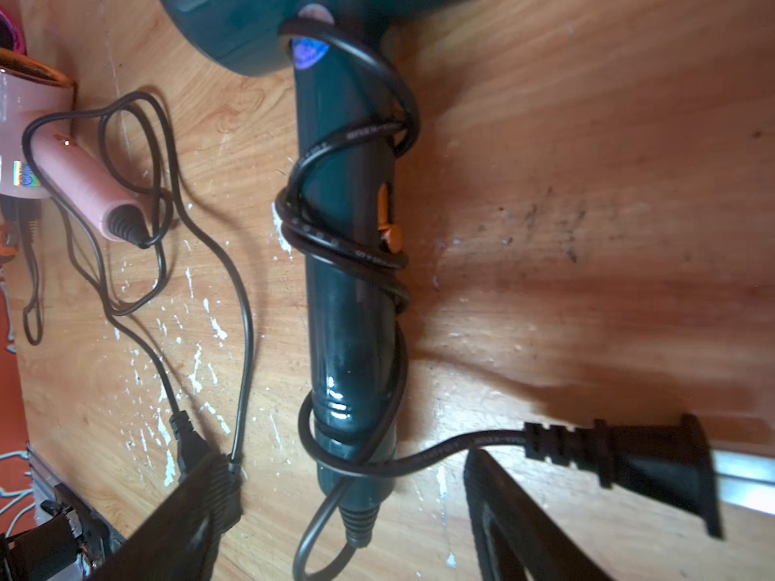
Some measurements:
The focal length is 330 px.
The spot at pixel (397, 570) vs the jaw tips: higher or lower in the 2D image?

In the 2D image, the spot at pixel (397, 570) appears lower than the jaw tips.

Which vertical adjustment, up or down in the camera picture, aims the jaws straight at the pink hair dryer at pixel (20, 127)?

Judging by the wrist camera, the tool tip reaches alignment with the pink hair dryer at pixel (20, 127) by moving up.

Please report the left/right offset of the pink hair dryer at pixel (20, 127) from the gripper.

Taken left-right from the claw, the pink hair dryer at pixel (20, 127) is located 29.7 centimetres left.

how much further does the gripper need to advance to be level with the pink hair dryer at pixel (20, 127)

In the gripper's forward direction, the gap from the tips to the pink hair dryer at pixel (20, 127) measures 25.4 centimetres.

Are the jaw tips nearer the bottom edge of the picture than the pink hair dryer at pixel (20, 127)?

Yes.

